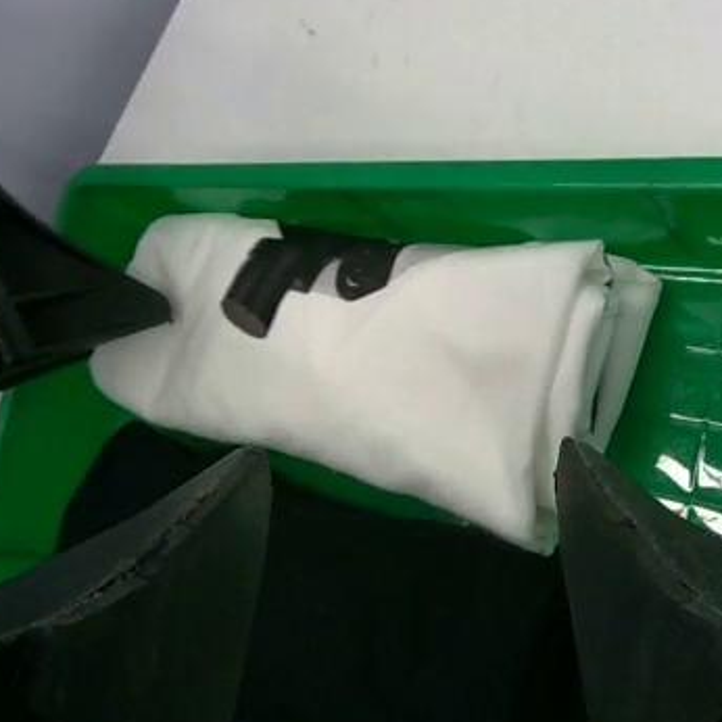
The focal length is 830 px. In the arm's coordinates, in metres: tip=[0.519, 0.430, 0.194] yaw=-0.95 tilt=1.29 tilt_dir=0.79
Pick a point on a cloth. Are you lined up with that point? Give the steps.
Cloth: at (439, 384)
Spot straight below the gripper: (666, 562)
Gap right in the picture ≈ -0.052 m
Gap up in the picture ≈ 0.056 m
Picture right, in the arm's axes = (cos(yaw), sin(yaw)) = (cos(-0.95), sin(-0.95)) = (0.582, -0.813)
Picture up, in the arm's axes = (-sin(yaw), cos(yaw)) = (0.813, 0.582)
Move = gap right * picture right + gap up * picture up = -0.052 * (0.582, -0.813) + 0.056 * (0.813, 0.582) = (0.015, 0.075) m
Target = tip + move = (0.519, 0.430) + (0.015, 0.075) = (0.534, 0.505) m
Length of the move = sqrt(0.015^2 + 0.075^2) = 0.076 m
Lined up (within 0.02 m)? 0.076 >= 0.02, so no
